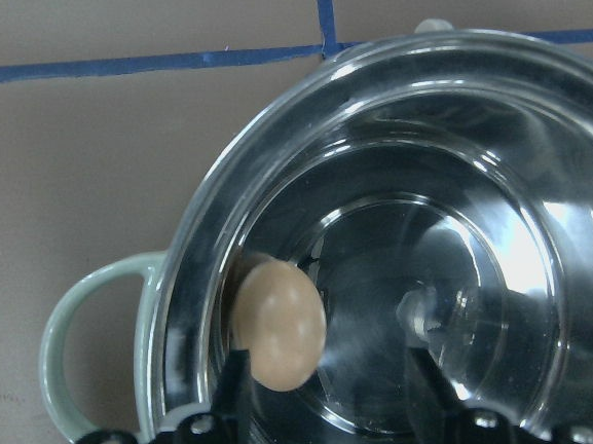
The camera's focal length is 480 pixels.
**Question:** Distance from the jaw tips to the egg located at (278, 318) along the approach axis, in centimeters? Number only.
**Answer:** 5.2

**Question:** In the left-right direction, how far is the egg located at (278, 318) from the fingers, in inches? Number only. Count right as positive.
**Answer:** -0.7

